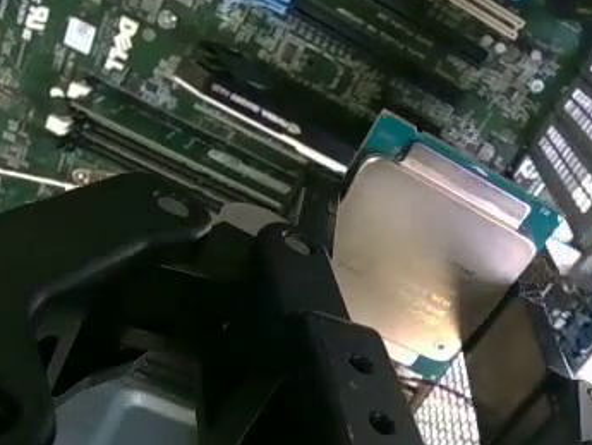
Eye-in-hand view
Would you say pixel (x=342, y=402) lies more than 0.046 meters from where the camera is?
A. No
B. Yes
B. Yes
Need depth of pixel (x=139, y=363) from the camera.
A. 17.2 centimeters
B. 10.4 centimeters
B. 10.4 centimeters
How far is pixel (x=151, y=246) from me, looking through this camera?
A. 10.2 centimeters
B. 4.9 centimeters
A. 10.2 centimeters
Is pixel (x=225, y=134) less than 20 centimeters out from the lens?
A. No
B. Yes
A. No
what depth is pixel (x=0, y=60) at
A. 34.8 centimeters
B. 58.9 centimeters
A. 34.8 centimeters
